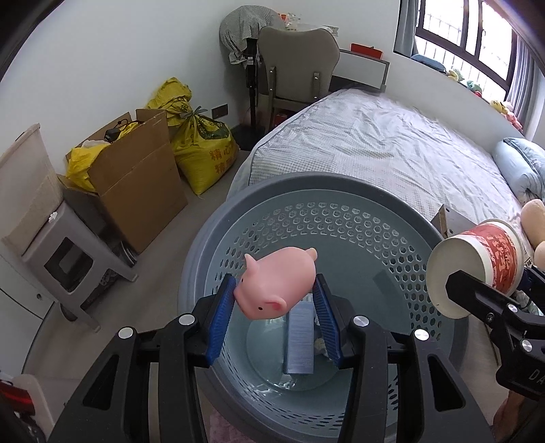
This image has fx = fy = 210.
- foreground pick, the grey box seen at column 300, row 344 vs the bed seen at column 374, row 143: the grey box
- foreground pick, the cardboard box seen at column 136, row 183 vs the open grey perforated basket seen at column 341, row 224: the open grey perforated basket
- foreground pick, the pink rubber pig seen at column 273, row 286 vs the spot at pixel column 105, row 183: the pink rubber pig seen at column 273, row 286
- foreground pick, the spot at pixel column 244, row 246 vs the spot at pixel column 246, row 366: the spot at pixel column 244, row 246
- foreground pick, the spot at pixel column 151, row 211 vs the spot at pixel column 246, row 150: the spot at pixel column 151, row 211
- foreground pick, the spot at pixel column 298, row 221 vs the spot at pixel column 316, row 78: the spot at pixel column 298, row 221
